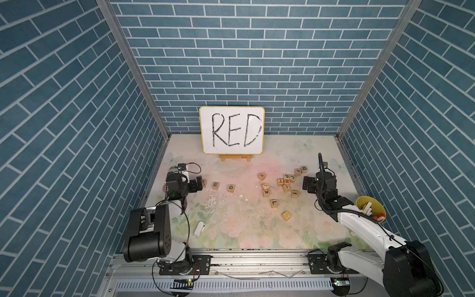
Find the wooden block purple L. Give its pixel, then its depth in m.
(274, 203), 0.901 m
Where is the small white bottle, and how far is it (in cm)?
(201, 225), 81.8 cm
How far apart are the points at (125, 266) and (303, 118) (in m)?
1.19
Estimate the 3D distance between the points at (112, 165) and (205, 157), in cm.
46.7
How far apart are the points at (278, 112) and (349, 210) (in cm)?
70.7
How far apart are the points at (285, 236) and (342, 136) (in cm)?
81.2
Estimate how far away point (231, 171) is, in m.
1.06
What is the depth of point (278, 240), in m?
0.82
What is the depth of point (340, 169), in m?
1.08
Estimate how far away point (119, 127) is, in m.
0.81
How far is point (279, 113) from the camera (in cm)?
113.8
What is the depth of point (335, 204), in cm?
61.6
